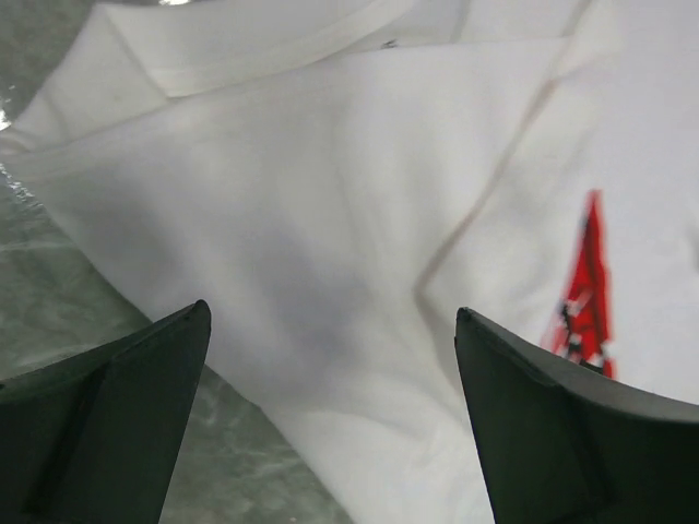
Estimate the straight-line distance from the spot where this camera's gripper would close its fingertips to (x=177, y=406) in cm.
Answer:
5.6

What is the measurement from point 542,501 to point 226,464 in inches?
6.99

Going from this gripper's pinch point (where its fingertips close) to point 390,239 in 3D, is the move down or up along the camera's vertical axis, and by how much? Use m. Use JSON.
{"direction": "up", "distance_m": 0.030}

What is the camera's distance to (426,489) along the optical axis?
0.964 ft

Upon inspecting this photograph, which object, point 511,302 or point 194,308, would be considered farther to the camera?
point 511,302

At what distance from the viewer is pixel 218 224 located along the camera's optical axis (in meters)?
0.176

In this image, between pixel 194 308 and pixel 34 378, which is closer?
pixel 34 378

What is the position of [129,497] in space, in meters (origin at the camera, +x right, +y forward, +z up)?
(-0.050, 0.096, -0.053)

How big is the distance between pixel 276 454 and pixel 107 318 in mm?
116

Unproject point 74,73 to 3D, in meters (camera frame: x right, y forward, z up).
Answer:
(-0.090, 0.140, 0.063)

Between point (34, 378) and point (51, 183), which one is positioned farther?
point (51, 183)

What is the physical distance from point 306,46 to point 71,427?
0.494 ft

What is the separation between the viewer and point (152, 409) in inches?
4.21

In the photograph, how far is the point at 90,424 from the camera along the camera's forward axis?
0.268 ft

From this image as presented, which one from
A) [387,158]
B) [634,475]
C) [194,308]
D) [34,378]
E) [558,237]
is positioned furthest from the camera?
[558,237]

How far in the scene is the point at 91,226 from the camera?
15.6cm

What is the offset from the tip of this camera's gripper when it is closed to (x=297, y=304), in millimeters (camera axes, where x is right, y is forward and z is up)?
(-18, 54, -1)

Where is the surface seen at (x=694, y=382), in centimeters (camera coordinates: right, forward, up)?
(34.7, 42.4, -11.8)

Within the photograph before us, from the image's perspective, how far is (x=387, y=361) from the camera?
23.9 centimetres

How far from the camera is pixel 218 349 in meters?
0.194

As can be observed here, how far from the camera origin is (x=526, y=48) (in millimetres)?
210

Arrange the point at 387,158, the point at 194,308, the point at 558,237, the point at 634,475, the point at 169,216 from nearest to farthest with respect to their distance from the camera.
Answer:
1. the point at 634,475
2. the point at 194,308
3. the point at 169,216
4. the point at 387,158
5. the point at 558,237

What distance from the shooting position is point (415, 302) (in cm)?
23.4

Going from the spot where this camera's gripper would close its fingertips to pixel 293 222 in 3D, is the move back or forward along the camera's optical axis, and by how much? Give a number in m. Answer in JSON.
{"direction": "forward", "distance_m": 0.040}

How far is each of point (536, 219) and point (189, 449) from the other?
227 millimetres

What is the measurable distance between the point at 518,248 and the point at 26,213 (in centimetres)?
23.9

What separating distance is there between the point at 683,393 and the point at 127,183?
0.517 m
